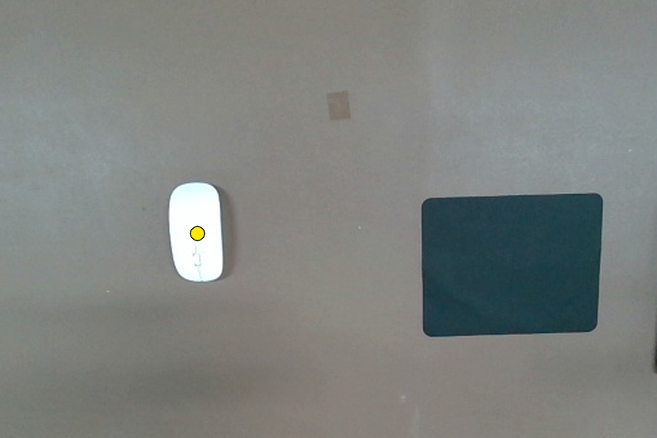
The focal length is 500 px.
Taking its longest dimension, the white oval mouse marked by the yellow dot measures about 11.5 cm.
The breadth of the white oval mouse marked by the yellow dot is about 6.2 cm.
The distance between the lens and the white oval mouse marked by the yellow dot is 57.7 cm.
